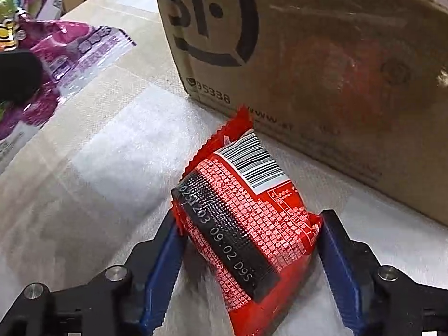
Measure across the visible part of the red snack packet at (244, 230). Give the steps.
True size ≈ 4.1 cm
Edge pixels: (204, 258), (299, 194)
Size in pixels = sqrt((299 - 204)^2 + (258 - 194)^2) = 115 px
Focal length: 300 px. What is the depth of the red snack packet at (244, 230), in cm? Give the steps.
Depth = focal length * true size / size in pixels = 300 * 4.1 / 115 = 10.7 cm
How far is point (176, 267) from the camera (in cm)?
9.6
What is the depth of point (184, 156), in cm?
17.0
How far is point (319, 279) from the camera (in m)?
0.125
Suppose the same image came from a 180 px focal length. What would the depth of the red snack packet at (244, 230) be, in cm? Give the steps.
Depth = focal length * true size / size in pixels = 180 * 4.1 / 115 = 6.4 cm
